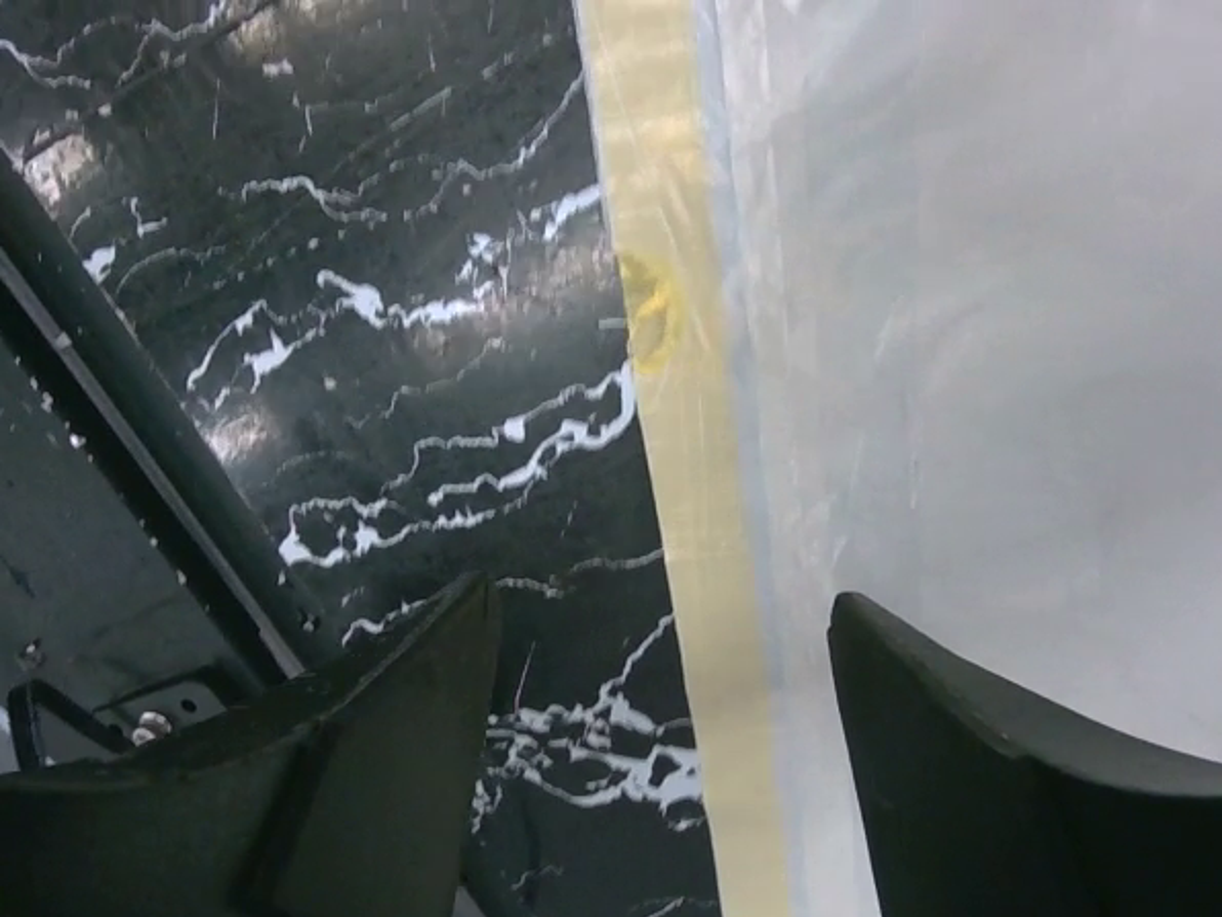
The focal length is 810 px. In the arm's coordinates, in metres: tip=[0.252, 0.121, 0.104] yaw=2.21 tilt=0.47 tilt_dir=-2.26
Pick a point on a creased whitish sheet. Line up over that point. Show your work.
Creased whitish sheet: pixel (1022, 220)
Going straight down, the gripper lands at: (698, 434)
Gap right in the image ~ 0.082 m
Gap up in the image ~ 0.061 m
Image right, in the arm's axes = (cos(yaw), sin(yaw)) = (cos(2.21), sin(2.21)) = (-0.597, 0.803)
Image up, in the arm's axes = (-sin(yaw), cos(yaw)) = (-0.803, -0.597)
Move = gap right * image right + gap up * image up = 0.082 * (-0.597, 0.803) + 0.061 * (-0.803, -0.597) = (-0.098, 0.029) m
Target = tip + move = (0.252, 0.121) + (-0.098, 0.029) = (0.154, 0.150) m
Distance to move = sqrt((-0.098)**2 + 0.029**2) = 0.102 m
Lined up before the move (within 0.02 m)? 0.102 >= 0.02, so no
